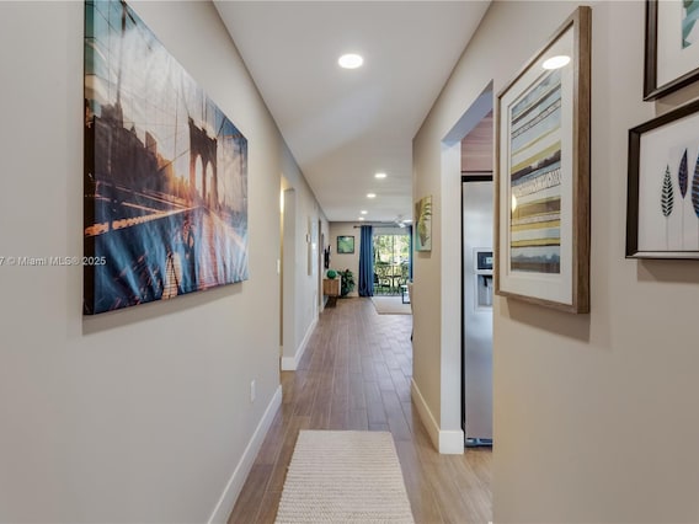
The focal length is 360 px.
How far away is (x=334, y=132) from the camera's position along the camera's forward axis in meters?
3.21

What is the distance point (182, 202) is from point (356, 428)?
7.16 feet

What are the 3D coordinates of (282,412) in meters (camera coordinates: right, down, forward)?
(-0.57, 1.27, 3.00)

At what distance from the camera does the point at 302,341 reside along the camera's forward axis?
4.91m

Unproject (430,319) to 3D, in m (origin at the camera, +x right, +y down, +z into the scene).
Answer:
(0.63, 0.45, 2.82)

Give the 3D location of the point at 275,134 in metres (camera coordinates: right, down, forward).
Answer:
(-0.63, -1.08, 3.00)

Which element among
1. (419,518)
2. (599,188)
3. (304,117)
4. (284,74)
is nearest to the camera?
(599,188)

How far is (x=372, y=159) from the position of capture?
4.14 m

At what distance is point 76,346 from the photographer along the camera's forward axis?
0.80 metres

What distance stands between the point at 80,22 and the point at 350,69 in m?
1.59

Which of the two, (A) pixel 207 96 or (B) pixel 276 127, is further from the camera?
(B) pixel 276 127

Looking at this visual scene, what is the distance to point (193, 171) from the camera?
1.34 meters

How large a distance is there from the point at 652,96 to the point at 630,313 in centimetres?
46

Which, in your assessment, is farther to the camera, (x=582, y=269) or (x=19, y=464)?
(x=582, y=269)

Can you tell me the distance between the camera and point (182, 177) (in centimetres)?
125

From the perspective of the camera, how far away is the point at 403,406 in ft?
10.4

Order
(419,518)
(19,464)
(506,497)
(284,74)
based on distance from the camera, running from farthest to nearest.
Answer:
(284,74)
(419,518)
(506,497)
(19,464)

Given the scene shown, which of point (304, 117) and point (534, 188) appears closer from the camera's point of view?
point (534, 188)

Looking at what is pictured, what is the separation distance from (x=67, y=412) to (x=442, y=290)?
2119 mm

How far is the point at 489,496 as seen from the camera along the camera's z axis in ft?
6.56

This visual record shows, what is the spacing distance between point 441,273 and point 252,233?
1.31 m

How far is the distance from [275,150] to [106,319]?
7.81 ft

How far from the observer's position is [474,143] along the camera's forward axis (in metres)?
2.74
